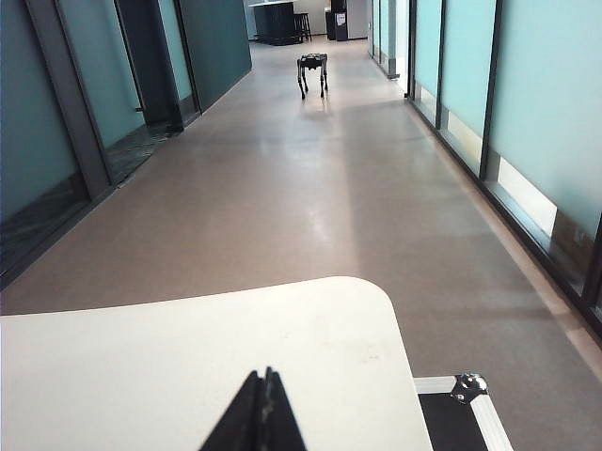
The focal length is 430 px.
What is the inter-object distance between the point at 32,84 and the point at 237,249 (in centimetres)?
131.3

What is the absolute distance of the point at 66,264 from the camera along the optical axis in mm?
2032

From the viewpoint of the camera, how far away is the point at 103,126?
281.2 centimetres

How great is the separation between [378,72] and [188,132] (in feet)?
9.641

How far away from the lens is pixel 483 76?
88.50 inches

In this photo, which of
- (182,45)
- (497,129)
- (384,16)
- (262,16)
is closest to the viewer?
(497,129)

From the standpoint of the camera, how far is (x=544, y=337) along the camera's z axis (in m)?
1.359

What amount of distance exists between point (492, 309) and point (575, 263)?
1.290 ft

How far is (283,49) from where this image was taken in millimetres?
7773

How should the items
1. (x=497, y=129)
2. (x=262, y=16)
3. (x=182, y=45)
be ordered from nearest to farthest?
(x=497, y=129), (x=182, y=45), (x=262, y=16)

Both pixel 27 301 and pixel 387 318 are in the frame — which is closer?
pixel 387 318

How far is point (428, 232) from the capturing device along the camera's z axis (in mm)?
2016

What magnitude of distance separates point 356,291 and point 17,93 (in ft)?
7.377

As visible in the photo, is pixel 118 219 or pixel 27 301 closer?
pixel 27 301

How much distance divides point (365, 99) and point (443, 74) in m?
1.714

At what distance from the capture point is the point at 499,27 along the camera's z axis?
1964mm

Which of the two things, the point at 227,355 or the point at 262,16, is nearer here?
the point at 227,355

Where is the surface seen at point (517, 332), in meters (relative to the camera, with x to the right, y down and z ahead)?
(0.683, 0.350, 1.390)

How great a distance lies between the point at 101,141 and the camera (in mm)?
2675

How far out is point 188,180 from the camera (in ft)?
9.514

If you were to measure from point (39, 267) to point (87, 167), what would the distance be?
0.765 meters

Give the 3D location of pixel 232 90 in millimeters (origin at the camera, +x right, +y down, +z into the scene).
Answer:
(-990, -1797, 5764)

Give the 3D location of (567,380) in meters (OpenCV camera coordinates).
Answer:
(0.735, 0.439, 1.207)
